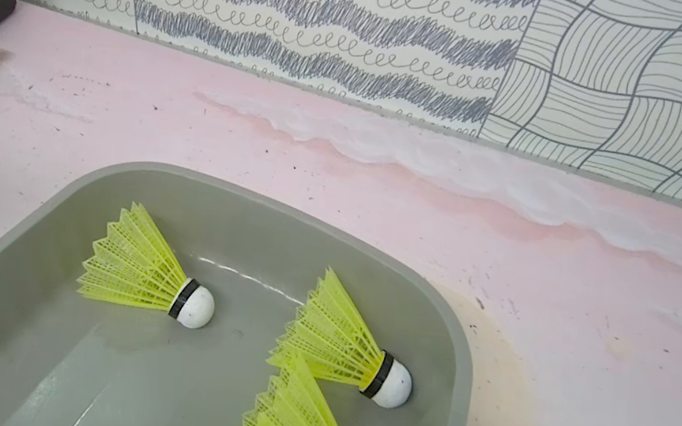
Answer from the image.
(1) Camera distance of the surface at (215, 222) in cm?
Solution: Approx. 32.8 cm.
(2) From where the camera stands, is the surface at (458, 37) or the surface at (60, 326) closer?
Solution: The surface at (60, 326).
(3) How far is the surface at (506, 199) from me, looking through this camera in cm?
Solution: Approx. 47.0 cm.
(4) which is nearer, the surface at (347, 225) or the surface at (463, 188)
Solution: The surface at (347, 225).
